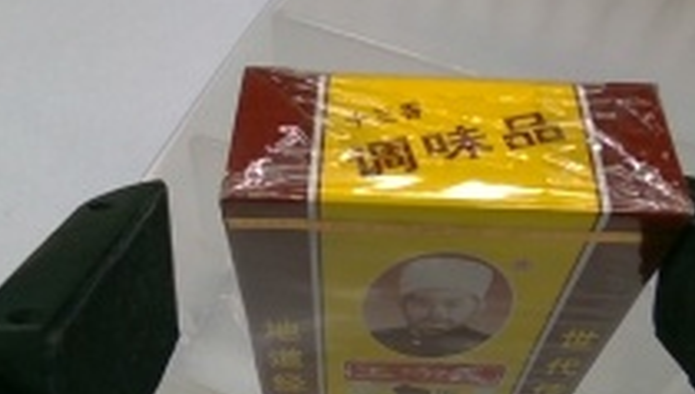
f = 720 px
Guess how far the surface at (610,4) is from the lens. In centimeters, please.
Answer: About 19.5 centimeters.
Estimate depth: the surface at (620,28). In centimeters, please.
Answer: That's 19.8 centimeters.
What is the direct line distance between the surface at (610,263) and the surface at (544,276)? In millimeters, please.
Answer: Estimated: 22 millimeters.
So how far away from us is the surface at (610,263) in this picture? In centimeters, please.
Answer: Estimated at 8.9 centimeters.
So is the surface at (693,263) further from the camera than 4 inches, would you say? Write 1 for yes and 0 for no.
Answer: 0
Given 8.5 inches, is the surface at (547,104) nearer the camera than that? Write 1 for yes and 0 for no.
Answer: 1
